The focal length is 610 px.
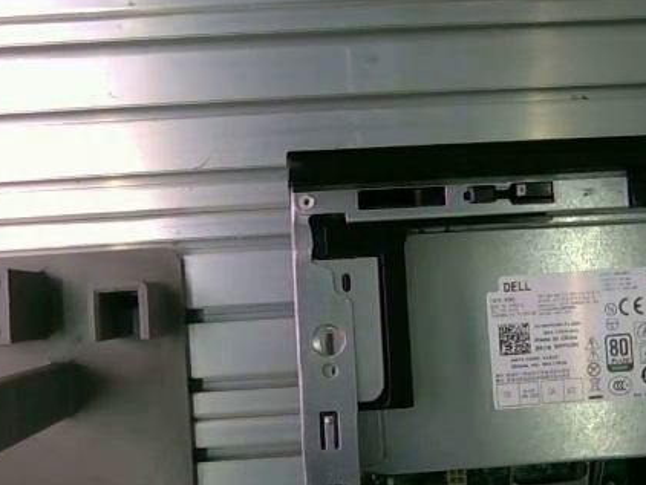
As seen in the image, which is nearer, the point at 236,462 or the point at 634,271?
the point at 634,271

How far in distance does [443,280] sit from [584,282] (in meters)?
0.05

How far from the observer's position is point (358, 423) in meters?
0.19

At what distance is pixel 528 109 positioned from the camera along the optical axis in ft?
1.20

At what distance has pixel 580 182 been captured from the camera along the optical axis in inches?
7.41

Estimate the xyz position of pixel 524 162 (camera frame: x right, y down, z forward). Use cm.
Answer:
(6.1, -2.4, 18.7)

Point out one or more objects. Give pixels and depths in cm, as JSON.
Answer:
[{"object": "fixture", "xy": [61, 481], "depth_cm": 33.2}, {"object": "power supply", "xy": [580, 343], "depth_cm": 19.4}]

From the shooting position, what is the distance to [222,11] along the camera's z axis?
36.4 centimetres

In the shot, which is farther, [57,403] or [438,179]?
[57,403]

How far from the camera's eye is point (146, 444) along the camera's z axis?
0.34m

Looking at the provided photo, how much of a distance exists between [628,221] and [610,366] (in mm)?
47

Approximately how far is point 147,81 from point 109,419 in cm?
19.7

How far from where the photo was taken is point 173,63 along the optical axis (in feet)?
1.18

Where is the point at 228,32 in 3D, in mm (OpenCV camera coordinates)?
(-56, -123, 363)

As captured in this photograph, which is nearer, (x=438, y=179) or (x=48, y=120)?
(x=438, y=179)

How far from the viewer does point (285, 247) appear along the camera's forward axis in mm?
353

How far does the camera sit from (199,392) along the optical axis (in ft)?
1.13

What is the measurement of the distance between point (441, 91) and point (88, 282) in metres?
0.23
